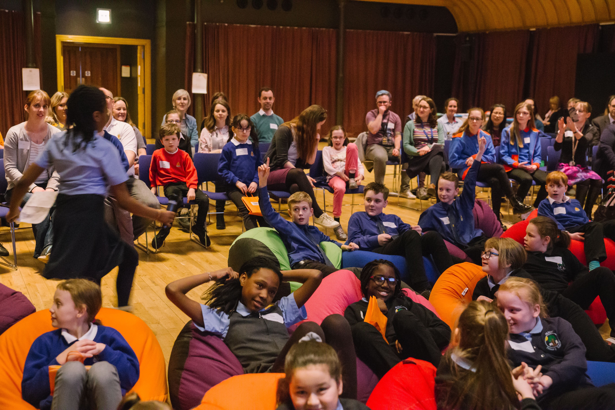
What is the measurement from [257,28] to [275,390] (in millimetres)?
10523

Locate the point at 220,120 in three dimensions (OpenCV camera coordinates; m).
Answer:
(-0.98, -0.95, 6.45)

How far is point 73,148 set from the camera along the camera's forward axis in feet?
8.13

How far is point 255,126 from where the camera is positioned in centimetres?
668

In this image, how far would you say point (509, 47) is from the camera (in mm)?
11844

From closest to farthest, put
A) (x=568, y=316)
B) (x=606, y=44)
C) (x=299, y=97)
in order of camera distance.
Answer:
(x=568, y=316), (x=606, y=44), (x=299, y=97)

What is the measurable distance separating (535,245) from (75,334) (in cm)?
271

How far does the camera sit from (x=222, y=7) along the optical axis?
1134 centimetres

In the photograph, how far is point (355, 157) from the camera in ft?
19.5

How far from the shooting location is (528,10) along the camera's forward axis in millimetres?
11281

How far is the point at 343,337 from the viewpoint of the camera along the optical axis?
240cm

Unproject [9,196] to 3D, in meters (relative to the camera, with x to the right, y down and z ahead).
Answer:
(-2.35, -0.07, 4.53)

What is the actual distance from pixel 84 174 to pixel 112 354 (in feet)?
2.57

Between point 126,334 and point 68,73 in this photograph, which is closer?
point 126,334

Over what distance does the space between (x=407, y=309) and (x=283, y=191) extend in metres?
2.83

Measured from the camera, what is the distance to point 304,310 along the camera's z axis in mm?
2797

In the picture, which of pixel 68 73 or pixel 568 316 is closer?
pixel 568 316

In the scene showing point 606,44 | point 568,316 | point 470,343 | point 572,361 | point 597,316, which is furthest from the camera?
point 606,44

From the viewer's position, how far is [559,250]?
12.1 feet

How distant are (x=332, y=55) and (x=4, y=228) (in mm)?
8537

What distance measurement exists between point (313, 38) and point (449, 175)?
8596mm

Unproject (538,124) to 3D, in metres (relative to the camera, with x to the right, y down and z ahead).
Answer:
(3.24, -1.14, 8.05)

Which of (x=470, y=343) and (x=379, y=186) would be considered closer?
(x=470, y=343)
